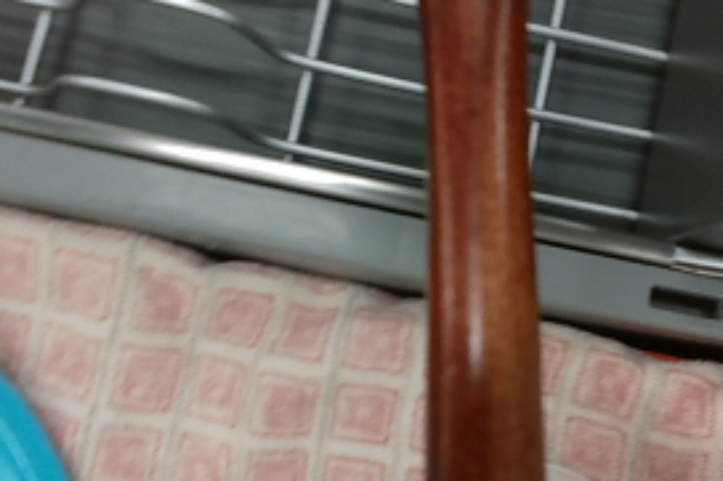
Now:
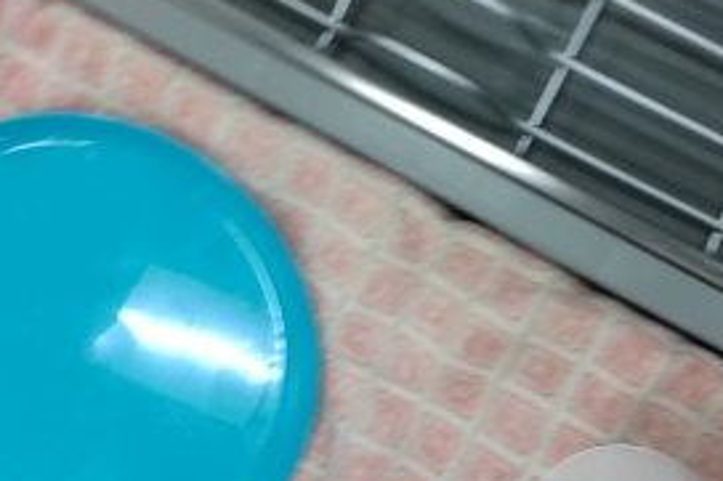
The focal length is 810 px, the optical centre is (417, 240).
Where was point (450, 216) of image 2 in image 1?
[205, 261]
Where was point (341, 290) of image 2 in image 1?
[86, 402]
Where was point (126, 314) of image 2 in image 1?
out of view
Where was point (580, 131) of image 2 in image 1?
[342, 141]
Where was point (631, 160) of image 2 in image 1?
[406, 157]
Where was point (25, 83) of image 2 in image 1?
out of view
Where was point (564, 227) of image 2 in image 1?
[339, 223]
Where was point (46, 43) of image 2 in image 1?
out of view
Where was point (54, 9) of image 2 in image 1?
out of view
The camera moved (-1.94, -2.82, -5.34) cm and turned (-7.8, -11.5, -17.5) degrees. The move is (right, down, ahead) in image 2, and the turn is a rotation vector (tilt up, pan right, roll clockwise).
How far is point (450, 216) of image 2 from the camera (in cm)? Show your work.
In image 1: (205, 261)
Lens distortion: small
Corrected for the turn = (205, 261) rotated by (7.8, 11.5, 17.5) degrees = (389, 114)
Disparity in y = 114 − 216 = -102 px
Pixels from centre = 114 − 240 = -126 px
Depth = (focal length × move down − pixels from centre × move ahead) / disparity = (810 × (-2.82) − (-126) × (-5.34)) / (-102) = (-2284.2 − 672.84) / (-102) = -2957.04 / (-102) = 29.0 cm
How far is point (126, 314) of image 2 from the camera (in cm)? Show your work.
In image 1: out of view, so can't triangulate
Estimated depth ≈ 30.2 cm
